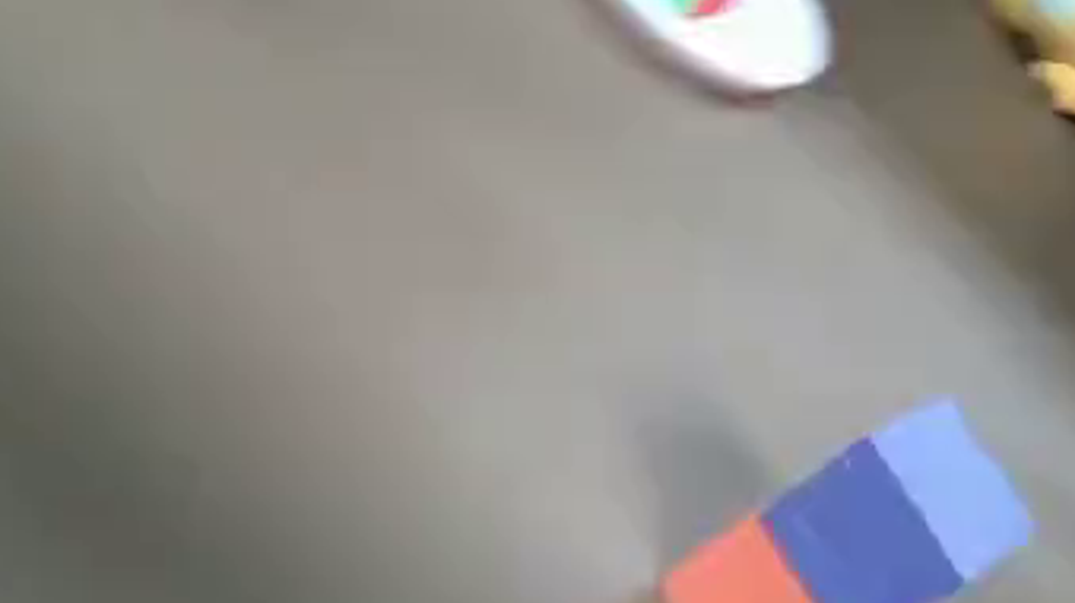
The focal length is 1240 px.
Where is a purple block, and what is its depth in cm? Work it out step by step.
Pixel: (962, 493)
Edge pixels: (910, 414), (1001, 555)
Span in the image = √((1001 - 910)² + (555 - 414)²) = 168 px
Real span ≈ 5.9 cm
Distance = focal length · real span / span in the image = 1240 · 5.9 / 168 = 43.5 cm
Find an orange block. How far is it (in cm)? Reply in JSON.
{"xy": [737, 601], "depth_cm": 48.9}
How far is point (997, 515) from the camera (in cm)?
44.3
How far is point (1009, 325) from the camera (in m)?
0.79
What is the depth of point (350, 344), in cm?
46.4
